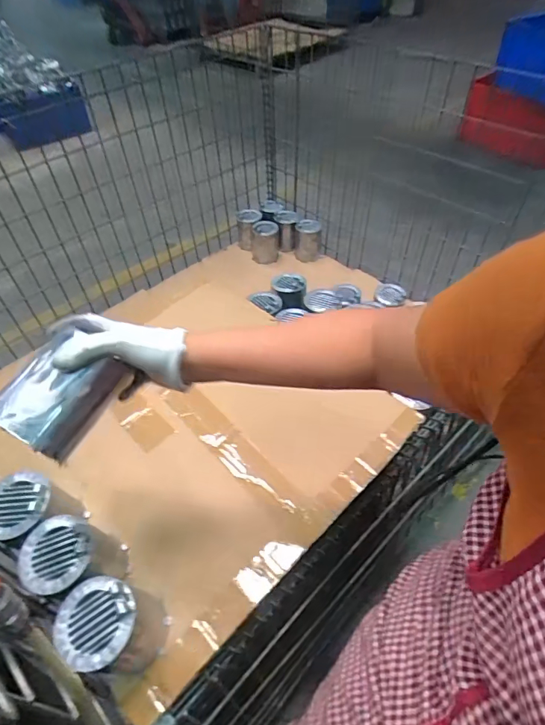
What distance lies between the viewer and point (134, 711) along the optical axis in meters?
0.505

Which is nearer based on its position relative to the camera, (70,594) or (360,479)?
(70,594)

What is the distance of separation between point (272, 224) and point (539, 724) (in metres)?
1.360

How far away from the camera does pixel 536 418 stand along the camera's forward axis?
20.7 centimetres

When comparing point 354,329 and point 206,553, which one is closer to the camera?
point 354,329

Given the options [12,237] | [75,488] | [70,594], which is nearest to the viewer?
[70,594]

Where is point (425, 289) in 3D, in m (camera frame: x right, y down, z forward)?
(0.462, -0.221, 1.322)

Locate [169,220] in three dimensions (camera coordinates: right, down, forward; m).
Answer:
(-0.318, -0.441, 1.333)

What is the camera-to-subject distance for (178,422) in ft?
2.436

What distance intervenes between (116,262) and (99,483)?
79.4 centimetres

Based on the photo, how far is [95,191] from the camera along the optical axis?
1128 mm

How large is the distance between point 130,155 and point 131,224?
0.612 ft

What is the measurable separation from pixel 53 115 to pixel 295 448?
0.914 m

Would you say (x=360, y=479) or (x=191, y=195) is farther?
(x=191, y=195)

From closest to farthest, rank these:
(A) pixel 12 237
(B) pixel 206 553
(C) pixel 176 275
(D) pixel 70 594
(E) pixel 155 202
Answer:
(D) pixel 70 594
(B) pixel 206 553
(A) pixel 12 237
(E) pixel 155 202
(C) pixel 176 275

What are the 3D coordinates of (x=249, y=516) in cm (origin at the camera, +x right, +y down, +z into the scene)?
(-3.3, 22.6, 64.1)

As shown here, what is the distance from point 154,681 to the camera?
0.522m

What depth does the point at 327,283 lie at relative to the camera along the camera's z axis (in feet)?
4.790

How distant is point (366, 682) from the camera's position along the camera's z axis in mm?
398

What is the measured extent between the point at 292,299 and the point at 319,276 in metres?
0.461

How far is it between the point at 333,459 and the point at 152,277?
0.945 metres

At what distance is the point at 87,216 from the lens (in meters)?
1.150

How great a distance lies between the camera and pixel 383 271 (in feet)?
5.878
